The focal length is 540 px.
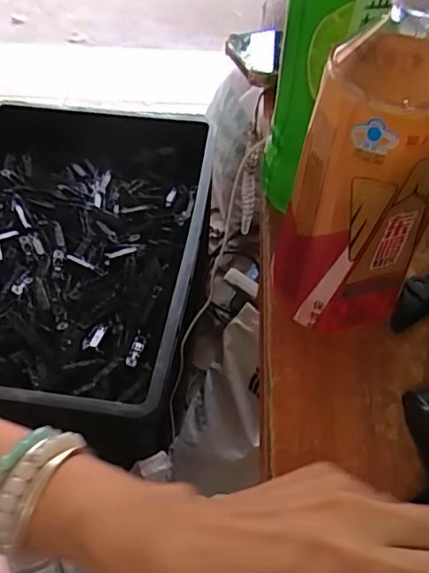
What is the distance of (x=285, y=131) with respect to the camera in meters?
0.353

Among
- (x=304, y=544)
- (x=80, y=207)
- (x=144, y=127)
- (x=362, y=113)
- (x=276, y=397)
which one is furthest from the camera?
(x=144, y=127)

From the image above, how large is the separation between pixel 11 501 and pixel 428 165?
222mm

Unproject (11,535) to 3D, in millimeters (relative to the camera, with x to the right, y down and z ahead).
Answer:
(-85, 104, 208)

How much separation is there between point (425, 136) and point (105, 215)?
27.78 inches

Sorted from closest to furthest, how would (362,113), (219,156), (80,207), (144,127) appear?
(362,113), (80,207), (144,127), (219,156)

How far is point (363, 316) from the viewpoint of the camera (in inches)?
12.42

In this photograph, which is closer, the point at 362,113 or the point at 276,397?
the point at 362,113

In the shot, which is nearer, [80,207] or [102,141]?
[80,207]

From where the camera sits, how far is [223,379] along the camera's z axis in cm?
82.2

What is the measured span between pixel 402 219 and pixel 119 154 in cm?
82.1

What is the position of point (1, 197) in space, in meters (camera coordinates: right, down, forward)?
(-0.354, -0.144, 0.904)

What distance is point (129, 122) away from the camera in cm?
96.9

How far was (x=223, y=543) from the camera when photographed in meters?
0.171

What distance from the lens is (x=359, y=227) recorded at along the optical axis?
25.7 centimetres

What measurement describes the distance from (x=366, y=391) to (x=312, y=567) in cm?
15.4

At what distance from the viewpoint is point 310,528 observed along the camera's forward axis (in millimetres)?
162

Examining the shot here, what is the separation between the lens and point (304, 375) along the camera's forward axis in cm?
29.7

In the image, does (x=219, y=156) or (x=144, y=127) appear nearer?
(x=144, y=127)

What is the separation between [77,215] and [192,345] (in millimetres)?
354

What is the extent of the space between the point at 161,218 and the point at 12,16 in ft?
4.652

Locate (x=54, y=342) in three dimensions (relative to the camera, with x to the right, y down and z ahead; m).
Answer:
(-0.218, 0.076, 0.716)

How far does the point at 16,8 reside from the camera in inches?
78.57
